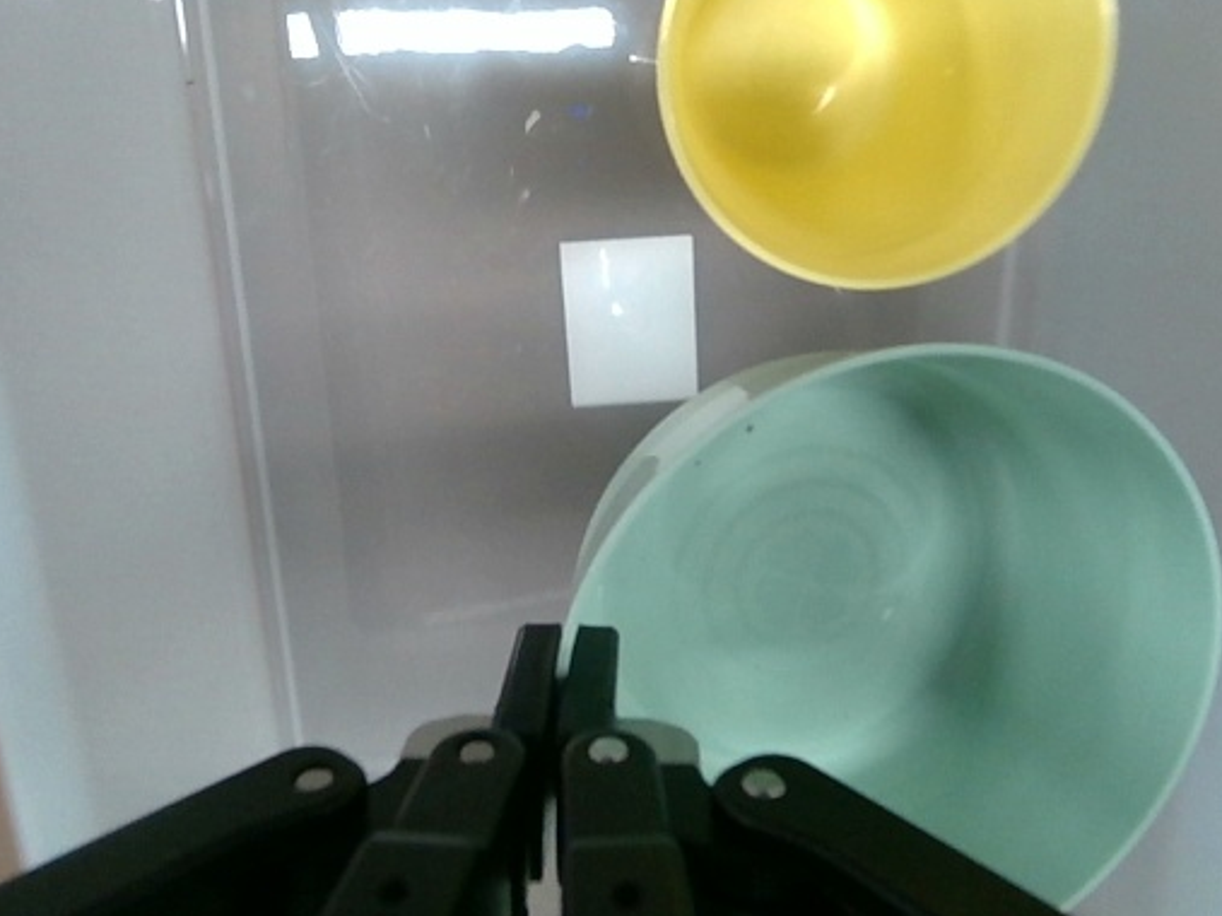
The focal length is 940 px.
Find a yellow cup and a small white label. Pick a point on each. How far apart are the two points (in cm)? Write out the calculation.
Yellow cup: at (888, 39), depth ≈ 23.1 cm
Small white label: at (635, 319), depth ≈ 25.4 cm
Offset in the image plane ≈ 9.3 cm
Depth offset = 25.4 - 23.1 = 2.3 cm
Straight-line distance = √(offset in the image plane² + depth offset²) = √(9.3² + 2.3²) = 9.6 cm
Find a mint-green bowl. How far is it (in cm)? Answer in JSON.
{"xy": [929, 591], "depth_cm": 20.2}
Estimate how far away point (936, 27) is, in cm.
20.9
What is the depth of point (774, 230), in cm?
19.2
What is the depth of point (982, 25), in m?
0.190
